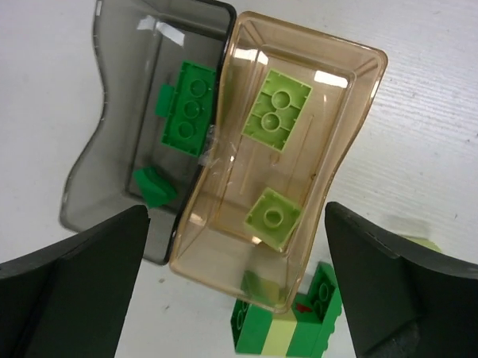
**If the image gets a direction arrow showing which way the green brick seen at x=307, y=329 must move to reach the gripper, does it point right or left?**
left

**Were the photo printed and hung upside down on a wall, which of the green brick seen at x=307, y=329 or the dark green lego seen at x=190, y=112 would be seen nearer the ceiling?**
the green brick

**If image x increased to the left instead, would the x of the green brick seen at x=307, y=329 minus the x of the dark green lego seen at x=190, y=112 be negative or positive?**
negative

